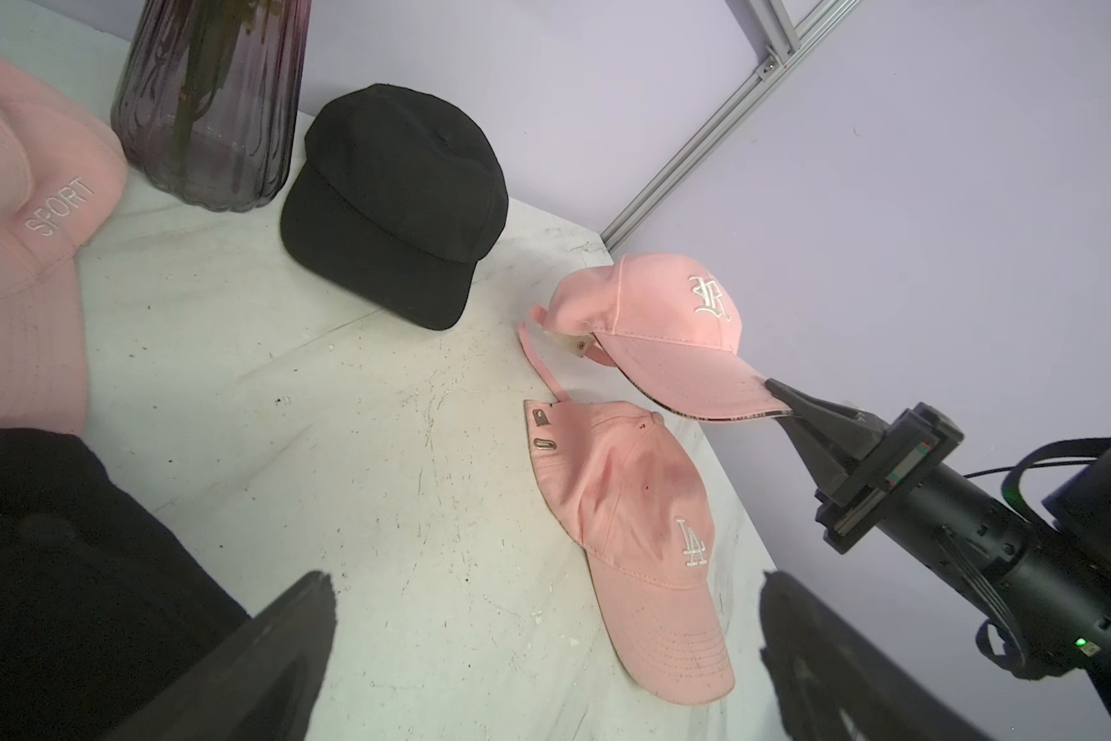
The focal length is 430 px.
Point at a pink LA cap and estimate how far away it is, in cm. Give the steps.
Position in the image: (661, 317)
Endpoints: (583, 269), (785, 403)
Span in pixels = √((785 - 583)² + (403 - 269)²) = 242 px
Actual span ≈ 20.6 cm
Depth = focal length · actual span / span in pixels = 430 · 20.6 / 242 = 36.6 cm
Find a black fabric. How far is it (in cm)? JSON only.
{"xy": [393, 216], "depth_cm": 39.7}
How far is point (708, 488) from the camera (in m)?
0.601
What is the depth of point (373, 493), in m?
0.292
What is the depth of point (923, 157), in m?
0.561
